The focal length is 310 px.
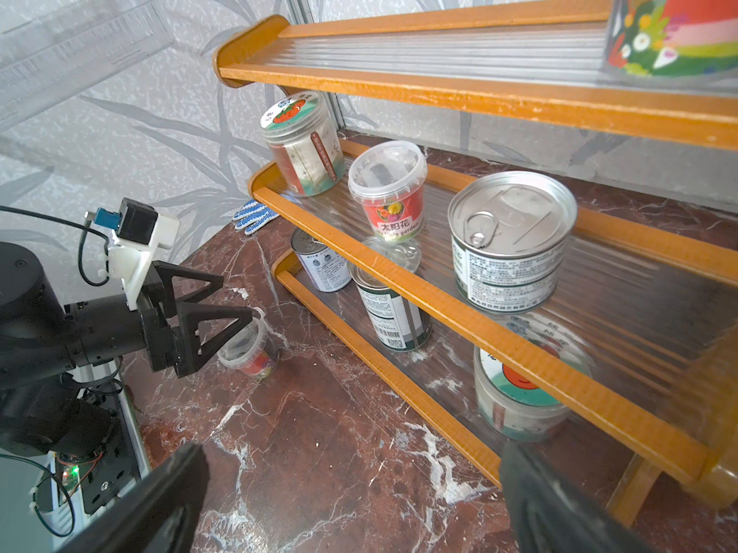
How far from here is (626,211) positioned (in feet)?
1.472

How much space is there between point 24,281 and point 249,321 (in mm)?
179

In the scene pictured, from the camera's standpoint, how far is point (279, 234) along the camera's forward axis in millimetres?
633

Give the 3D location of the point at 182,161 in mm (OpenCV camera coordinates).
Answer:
(-412, -236, 666)

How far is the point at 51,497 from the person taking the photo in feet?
1.331

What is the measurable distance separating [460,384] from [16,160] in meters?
0.774

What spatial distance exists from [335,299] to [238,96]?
20.64 inches

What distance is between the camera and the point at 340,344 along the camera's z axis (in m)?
0.439

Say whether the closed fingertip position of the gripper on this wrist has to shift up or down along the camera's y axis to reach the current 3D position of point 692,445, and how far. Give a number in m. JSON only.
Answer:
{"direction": "down", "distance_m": 0.027}

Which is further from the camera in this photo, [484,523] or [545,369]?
[484,523]

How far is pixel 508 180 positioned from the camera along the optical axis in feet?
0.754

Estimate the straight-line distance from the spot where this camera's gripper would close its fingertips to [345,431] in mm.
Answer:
298

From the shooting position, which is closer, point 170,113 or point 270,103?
point 170,113

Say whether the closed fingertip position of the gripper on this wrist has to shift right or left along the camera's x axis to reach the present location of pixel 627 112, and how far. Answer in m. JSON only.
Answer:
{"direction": "right", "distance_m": 0.097}

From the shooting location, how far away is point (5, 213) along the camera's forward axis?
0.506m

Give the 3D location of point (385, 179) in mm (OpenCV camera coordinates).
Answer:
(14, -79, 274)

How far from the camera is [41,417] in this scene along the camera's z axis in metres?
0.350

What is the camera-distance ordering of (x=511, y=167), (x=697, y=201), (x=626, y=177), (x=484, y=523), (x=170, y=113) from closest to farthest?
(x=484, y=523)
(x=697, y=201)
(x=626, y=177)
(x=511, y=167)
(x=170, y=113)

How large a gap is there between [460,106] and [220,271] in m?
0.572

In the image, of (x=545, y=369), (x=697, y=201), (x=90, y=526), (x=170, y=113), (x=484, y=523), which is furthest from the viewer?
(x=170, y=113)

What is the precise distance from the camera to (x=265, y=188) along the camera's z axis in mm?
436

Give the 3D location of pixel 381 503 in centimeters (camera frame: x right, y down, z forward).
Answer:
(1.2, 21.5, 31.5)

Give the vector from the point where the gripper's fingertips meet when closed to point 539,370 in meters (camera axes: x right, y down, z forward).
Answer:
(0.111, 0.004, 0.107)

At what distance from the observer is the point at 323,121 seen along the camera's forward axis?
1.164 ft

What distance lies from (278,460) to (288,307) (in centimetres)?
21.4

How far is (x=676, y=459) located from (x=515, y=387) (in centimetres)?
9.8
